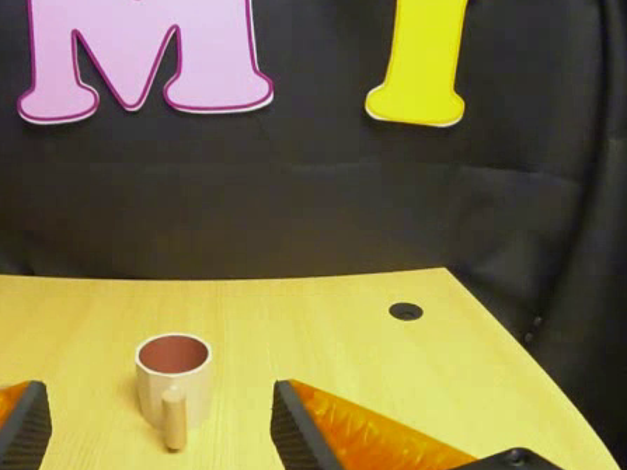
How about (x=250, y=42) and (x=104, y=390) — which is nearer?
(x=104, y=390)

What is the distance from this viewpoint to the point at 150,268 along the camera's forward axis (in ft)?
2.473

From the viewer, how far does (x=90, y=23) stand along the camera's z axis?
0.491 metres

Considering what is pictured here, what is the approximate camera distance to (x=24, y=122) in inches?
21.10

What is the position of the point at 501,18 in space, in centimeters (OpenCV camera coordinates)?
(35.0, -37.5, 63.6)

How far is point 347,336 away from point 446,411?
21.1 centimetres

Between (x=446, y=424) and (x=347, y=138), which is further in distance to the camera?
(x=347, y=138)

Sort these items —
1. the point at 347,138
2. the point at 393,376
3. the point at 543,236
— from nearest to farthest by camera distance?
1. the point at 393,376
2. the point at 347,138
3. the point at 543,236

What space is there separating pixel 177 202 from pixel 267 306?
0.785 ft

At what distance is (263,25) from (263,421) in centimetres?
57.2

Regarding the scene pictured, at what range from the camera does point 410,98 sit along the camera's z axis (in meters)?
0.674

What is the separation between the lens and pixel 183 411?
0.381 metres

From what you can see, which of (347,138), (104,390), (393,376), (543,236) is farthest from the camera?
(543,236)

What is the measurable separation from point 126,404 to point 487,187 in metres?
0.695

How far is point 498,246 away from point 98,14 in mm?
835

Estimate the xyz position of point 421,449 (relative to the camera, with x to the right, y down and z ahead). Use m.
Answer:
(0.035, 0.066, 0.110)

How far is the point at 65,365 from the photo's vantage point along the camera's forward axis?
515 mm

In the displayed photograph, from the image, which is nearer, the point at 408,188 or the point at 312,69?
the point at 312,69

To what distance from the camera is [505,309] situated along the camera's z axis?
36.15 inches

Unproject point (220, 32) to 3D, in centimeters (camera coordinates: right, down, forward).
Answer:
(-11.1, -31.1, 55.4)

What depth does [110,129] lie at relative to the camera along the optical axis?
0.582 metres

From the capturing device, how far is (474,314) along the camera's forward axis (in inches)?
28.53

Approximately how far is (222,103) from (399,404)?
0.513 metres
